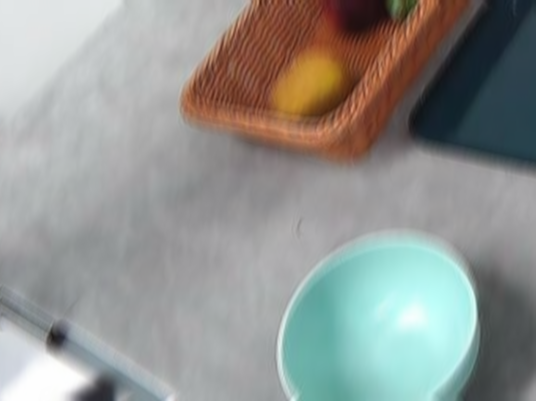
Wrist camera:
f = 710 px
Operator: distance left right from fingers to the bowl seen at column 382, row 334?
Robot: right by 1.0 cm
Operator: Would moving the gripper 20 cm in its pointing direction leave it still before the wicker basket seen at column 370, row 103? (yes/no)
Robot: yes
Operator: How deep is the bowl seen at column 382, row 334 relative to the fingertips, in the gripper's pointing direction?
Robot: 28.9 cm
